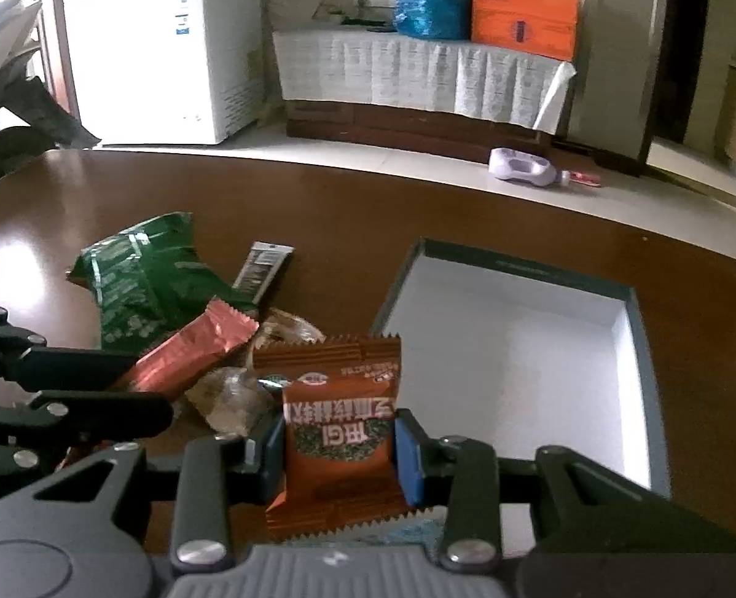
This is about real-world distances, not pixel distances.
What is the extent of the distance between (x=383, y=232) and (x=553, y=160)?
61.30 inches

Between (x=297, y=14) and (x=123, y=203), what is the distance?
6.455 feet

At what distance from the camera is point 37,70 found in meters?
1.613

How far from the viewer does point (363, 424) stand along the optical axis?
0.132 metres

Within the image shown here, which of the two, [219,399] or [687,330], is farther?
[687,330]

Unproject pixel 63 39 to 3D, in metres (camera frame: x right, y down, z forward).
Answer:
(-1.460, -1.297, 1.587)

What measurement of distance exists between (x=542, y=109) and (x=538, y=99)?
0.132 ft

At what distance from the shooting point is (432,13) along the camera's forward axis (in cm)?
143.2

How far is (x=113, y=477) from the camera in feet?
0.237

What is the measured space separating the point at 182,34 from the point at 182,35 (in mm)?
10

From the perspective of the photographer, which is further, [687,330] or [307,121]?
[307,121]

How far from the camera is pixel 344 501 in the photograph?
12.8 cm

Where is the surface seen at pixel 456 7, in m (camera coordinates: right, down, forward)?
(0.346, -1.076, 1.419)

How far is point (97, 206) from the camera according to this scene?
0.454 meters

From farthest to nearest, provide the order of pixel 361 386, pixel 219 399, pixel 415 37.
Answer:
pixel 415 37 > pixel 219 399 > pixel 361 386

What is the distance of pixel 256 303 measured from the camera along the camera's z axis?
1.011 ft

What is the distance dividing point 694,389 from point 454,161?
1.606 m

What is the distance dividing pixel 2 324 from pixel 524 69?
67.60 inches

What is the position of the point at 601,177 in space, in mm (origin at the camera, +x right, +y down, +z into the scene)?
(1030, -528, 1766)

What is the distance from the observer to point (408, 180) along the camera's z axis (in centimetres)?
50.1

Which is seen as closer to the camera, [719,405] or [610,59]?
[719,405]

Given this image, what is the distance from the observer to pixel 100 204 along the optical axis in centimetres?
45.7

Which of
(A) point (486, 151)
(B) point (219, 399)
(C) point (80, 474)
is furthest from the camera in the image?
(A) point (486, 151)
